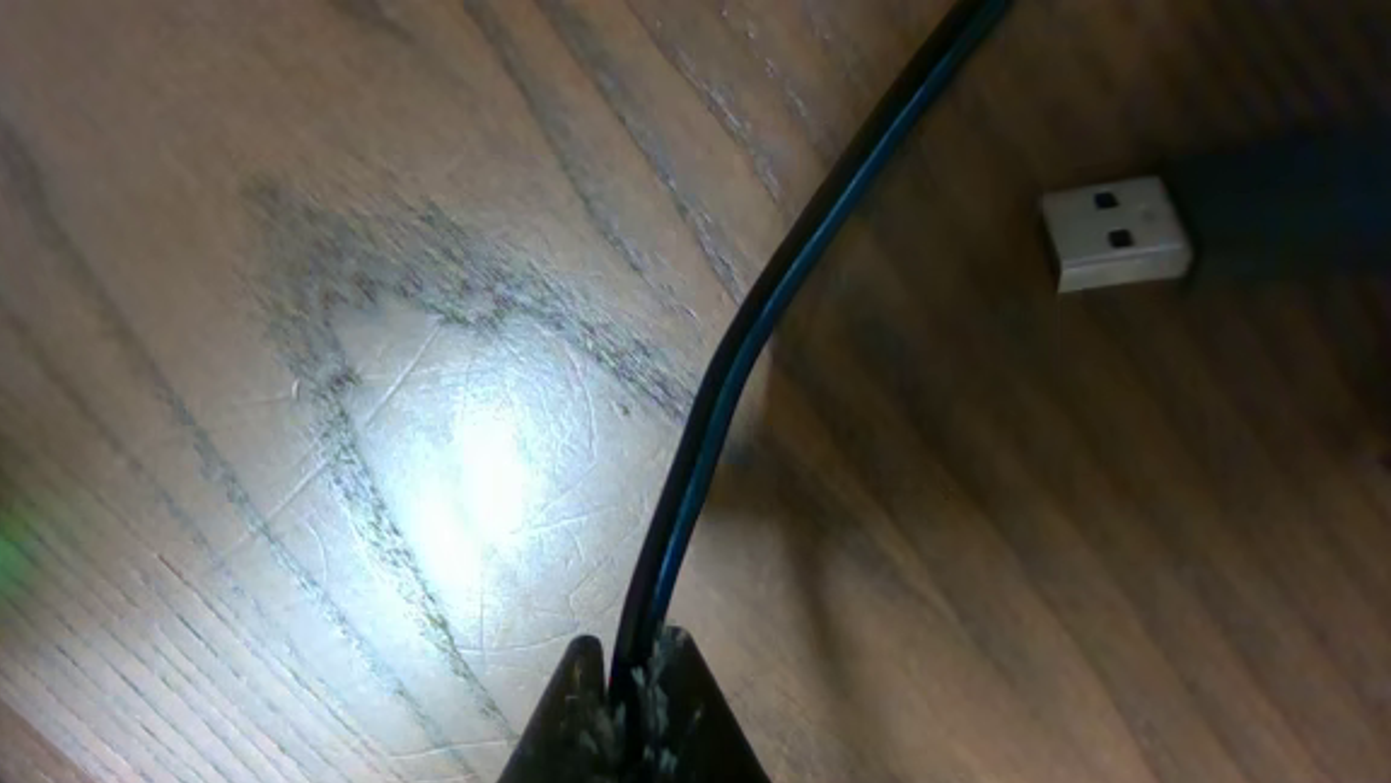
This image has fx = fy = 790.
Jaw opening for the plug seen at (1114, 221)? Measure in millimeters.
14 millimeters
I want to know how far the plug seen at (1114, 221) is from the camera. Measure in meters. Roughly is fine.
0.09 meters
